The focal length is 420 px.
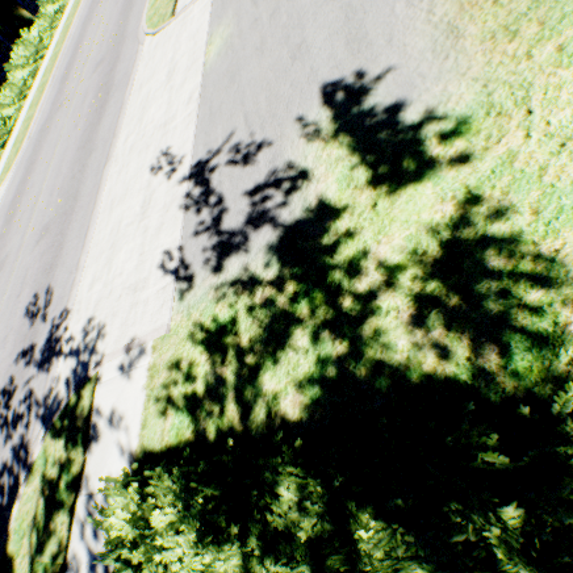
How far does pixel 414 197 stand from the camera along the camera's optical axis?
4.50m

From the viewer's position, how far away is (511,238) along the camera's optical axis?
370 cm

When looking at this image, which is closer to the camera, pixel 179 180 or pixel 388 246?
pixel 388 246

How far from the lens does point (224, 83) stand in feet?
28.0

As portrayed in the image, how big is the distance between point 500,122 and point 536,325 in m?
2.13

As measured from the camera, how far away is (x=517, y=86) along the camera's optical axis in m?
4.30

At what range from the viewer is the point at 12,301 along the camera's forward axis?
448 inches

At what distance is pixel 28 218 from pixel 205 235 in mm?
10254

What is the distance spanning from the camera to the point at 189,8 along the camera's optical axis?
11.6m

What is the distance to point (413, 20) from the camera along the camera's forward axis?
5.69m

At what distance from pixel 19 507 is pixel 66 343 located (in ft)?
9.55

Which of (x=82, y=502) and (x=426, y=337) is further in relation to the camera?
(x=82, y=502)

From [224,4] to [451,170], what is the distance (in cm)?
878

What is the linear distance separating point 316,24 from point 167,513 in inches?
297

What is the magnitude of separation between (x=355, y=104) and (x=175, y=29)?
8.57m

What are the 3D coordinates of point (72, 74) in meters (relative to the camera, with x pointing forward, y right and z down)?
(18.61, -9.52, -9.41)

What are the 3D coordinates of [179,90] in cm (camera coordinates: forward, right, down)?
(980, -251, -455)

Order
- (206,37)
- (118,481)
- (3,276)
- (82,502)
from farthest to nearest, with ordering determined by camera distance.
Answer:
(3,276), (206,37), (82,502), (118,481)

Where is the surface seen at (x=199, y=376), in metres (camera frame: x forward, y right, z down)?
(5.45, -1.15, 1.19)

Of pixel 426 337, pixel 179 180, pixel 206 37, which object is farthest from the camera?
pixel 206 37

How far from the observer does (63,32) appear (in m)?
24.8

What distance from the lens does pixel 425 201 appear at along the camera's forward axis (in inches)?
173

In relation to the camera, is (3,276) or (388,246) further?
(3,276)
